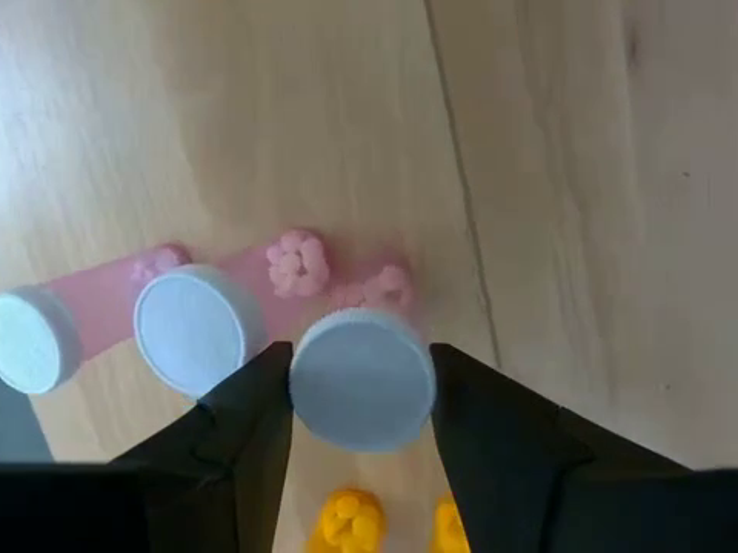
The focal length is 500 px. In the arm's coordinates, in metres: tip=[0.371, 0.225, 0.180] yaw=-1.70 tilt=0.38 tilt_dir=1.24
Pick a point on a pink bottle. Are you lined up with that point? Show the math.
Pink bottle: at (362, 374)
Spot straight below the gripper: (370, 367)
Gap right in the image ≈ 0.004 m
Gap up in the image ≈ 0.008 m
Image right, in the arm's axes = (cos(yaw), sin(yaw)) = (cos(-1.70), sin(-1.70)) = (-0.129, -0.992)
Image up, in the arm's axes = (-sin(yaw), cos(yaw)) = (0.992, -0.129)
Move = gap right × image right + gap up × image up = 0.004 × (-0.129, -0.992) + 0.008 × (0.992, -0.129) = (0.007, -0.005) m
Goal = tip + move = (0.371, 0.225) + (0.007, -0.005) = (0.378, 0.220) m
Length of the move = √(0.007² + (-0.005)²) = 0.009 m
Lined up (within 0.02 m)? 0.009 < 0.02, so yes
